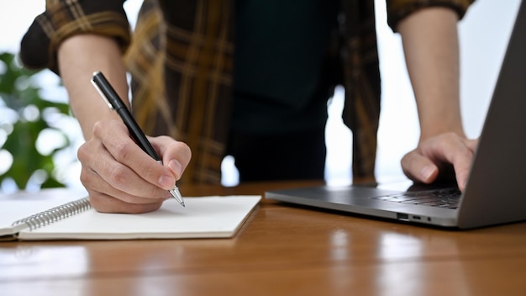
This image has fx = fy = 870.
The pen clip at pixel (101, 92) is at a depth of 79.1 cm.
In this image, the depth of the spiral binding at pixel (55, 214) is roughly 71.2 cm.
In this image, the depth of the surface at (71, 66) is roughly 92.7 cm.
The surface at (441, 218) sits 66.1 cm from the camera.
